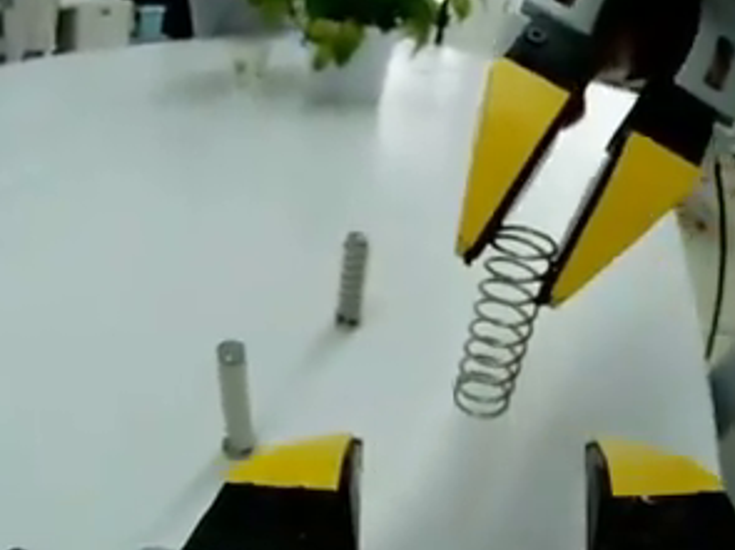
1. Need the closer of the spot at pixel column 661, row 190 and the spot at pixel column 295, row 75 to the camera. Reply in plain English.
Pretty sure it's the spot at pixel column 661, row 190.
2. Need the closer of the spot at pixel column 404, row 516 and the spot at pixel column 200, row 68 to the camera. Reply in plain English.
Pretty sure it's the spot at pixel column 404, row 516.
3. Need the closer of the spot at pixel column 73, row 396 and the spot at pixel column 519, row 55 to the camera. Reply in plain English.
Pretty sure it's the spot at pixel column 519, row 55.
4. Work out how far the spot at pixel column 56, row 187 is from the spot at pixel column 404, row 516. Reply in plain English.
Just about 407 mm.
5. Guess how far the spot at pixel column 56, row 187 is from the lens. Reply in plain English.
Looks like 421 mm.
